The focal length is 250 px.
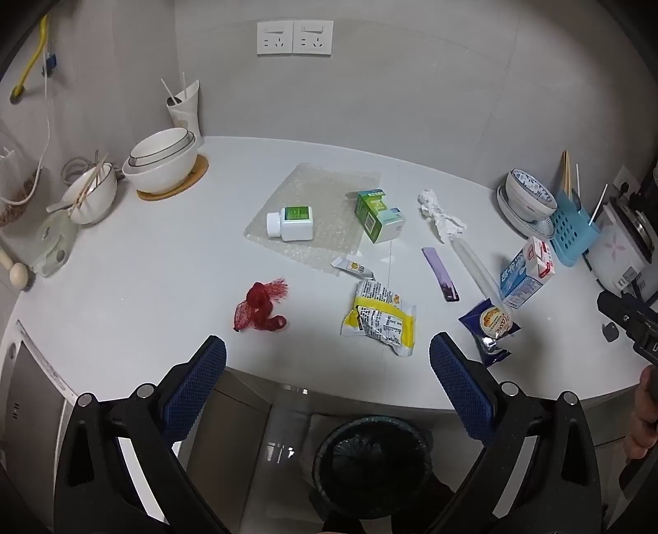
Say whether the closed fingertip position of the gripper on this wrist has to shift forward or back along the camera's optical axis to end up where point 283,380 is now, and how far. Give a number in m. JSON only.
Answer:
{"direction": "forward", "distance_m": 0.137}

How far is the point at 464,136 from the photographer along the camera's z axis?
0.47m

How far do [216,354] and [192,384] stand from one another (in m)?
0.02

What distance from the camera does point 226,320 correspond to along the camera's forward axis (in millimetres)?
304

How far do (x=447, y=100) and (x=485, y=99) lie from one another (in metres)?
0.09

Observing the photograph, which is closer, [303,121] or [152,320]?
[152,320]

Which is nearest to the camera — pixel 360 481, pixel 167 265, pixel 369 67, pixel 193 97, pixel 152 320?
pixel 152 320

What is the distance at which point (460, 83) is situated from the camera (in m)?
0.38

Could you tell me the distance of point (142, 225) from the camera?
393 millimetres

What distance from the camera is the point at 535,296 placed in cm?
36.1

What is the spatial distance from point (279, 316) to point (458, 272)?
0.29m

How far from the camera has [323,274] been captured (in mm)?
357

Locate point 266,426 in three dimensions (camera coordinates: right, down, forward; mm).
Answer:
(-245, 636, 866)

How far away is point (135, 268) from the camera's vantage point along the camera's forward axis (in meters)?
0.34

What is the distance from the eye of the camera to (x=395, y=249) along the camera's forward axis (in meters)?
0.40

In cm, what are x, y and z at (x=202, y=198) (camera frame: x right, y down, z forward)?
(-24.3, -14.1, 44.2)

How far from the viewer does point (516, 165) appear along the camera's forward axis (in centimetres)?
47.7

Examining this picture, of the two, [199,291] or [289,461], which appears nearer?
[199,291]

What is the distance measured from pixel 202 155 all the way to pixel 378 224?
483 millimetres

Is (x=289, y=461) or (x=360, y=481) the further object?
(x=289, y=461)

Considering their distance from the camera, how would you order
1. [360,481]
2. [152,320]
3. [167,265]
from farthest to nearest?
[360,481]
[167,265]
[152,320]

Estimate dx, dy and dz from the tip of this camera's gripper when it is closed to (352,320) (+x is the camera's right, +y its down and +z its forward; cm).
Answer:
(3.2, 2.7, 17.6)

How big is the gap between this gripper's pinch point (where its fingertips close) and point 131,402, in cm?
9.9

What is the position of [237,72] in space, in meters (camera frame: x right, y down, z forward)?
(-0.217, -0.481, 0.447)

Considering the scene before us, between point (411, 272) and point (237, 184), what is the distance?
14.57 inches

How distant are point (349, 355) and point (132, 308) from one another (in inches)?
12.67

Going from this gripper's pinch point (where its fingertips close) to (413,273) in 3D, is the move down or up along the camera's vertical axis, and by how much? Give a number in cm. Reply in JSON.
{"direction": "up", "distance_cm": 2.9}
